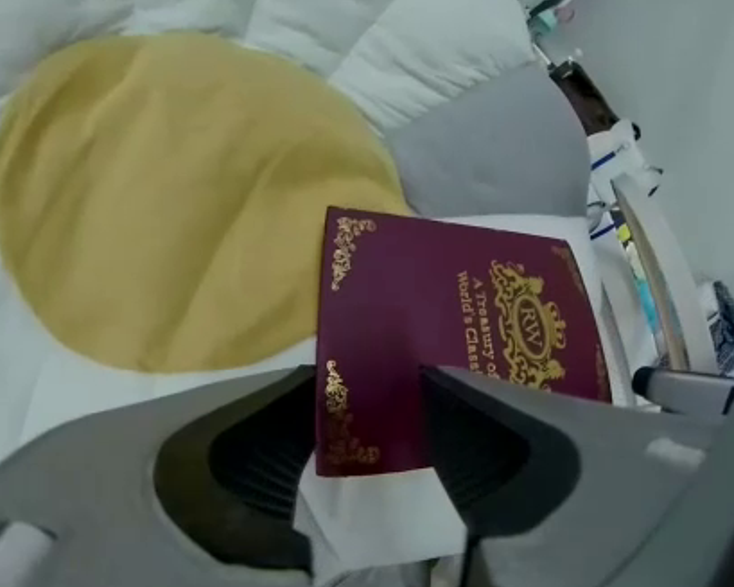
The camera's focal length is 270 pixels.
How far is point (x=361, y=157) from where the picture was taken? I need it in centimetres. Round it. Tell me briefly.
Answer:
From the lens, point (x=361, y=157) is about 27 centimeters away.
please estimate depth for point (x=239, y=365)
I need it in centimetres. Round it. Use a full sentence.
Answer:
From the look of it, point (x=239, y=365) is 17 centimeters from the camera.
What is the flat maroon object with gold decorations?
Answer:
It is a book, or something made to look like one.
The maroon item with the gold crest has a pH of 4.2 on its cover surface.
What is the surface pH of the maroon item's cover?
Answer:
Its cover has a surface pH of 4.2.
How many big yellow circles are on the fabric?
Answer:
There is one big yellow circle.
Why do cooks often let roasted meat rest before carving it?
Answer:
Resting helps the meat hold on to its juices when it is cut.
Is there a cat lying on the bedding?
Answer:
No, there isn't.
